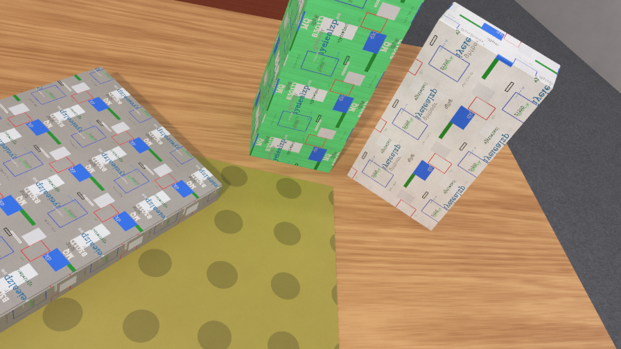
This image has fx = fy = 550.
[request] the depth at the box at <452, 115> in inches? A rough figure will do. Tell me briefly.
[reply] Approximately 17 inches.
[request] How far does the camera sit from the spot at pixel <271, 214> in inches? A rough figure will do. Tell me briefly.
[reply] About 18 inches.
[request] How much larger is the depth of the spot at pixel <562, 173> than that of the spot at pixel <122, 260> in inches? A rough figure will do. Tell me briefly.
[reply] 74 inches, approximately.
[request] Give the depth of the spot at pixel <434, 32> relative to the camera. In inches, please. A rough figure will do. Tell me briefly.
[reply] I'd estimate 16 inches.
[request] More than 7.7 inches between the camera and the spot at pixel <26, 109>? Reply YES or NO.
[reply] YES
[request] At what distance from the camera does the spot at pixel <295, 48> appear in inches? A rough figure will do. Tell me briefly.
[reply] The camera is 16 inches from the spot at pixel <295, 48>.
